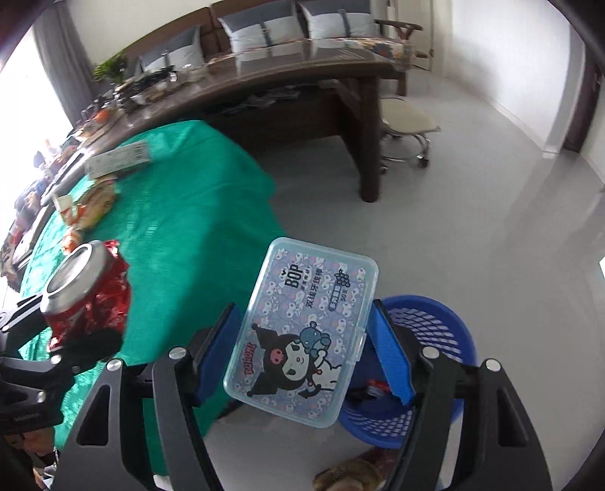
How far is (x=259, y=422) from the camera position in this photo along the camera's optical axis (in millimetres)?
475

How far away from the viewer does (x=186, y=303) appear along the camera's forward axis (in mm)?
167

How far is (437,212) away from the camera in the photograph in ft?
2.355

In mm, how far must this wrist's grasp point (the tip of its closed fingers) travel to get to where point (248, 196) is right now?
172

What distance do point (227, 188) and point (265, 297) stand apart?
168 millimetres

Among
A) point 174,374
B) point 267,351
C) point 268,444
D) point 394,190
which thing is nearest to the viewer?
point 174,374

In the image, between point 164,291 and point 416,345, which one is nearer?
point 416,345

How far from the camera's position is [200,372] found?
0.066 meters

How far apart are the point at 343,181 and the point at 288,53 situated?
1.697 feet

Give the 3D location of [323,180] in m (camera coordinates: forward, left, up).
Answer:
(0.861, -0.081, 0.270)

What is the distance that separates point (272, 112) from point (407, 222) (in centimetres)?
62.0

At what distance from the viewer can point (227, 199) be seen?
22.9 cm

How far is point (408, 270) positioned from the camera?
628 mm

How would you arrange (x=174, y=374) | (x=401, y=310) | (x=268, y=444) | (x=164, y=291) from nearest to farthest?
(x=174, y=374)
(x=164, y=291)
(x=401, y=310)
(x=268, y=444)

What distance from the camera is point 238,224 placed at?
0.721 feet

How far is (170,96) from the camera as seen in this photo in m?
0.509

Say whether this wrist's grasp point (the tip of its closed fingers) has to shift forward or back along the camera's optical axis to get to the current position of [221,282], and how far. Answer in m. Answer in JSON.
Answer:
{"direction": "forward", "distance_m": 0.059}

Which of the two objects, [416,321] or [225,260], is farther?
[416,321]

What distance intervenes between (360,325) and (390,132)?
76.3cm

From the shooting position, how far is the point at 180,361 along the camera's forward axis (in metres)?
0.066

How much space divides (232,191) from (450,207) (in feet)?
2.600

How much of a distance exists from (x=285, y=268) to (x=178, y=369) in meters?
0.069

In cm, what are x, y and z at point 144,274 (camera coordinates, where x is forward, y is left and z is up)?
(18.7, 15.2, -2.3)

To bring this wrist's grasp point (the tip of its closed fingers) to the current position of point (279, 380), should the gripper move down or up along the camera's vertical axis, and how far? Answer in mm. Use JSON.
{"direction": "down", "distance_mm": 22}

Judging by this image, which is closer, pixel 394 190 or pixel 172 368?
pixel 172 368

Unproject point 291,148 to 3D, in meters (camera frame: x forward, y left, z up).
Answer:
(1.008, 0.049, 0.472)

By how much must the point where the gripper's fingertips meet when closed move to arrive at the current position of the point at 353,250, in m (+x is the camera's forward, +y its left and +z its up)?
(0.559, -0.153, 0.038)
